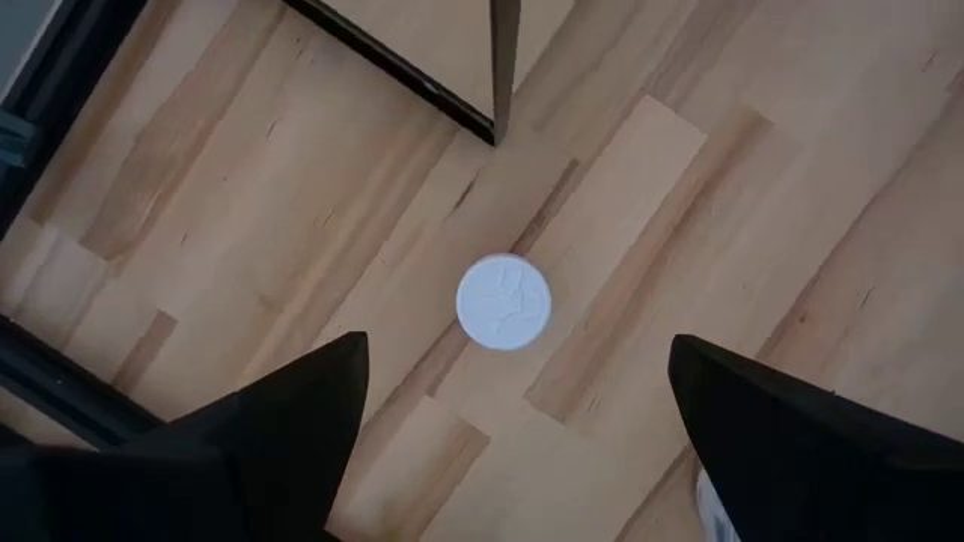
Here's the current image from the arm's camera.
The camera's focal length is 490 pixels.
- Euclidean distance to the white cap at (503, 298) from fingertips (mm): 85
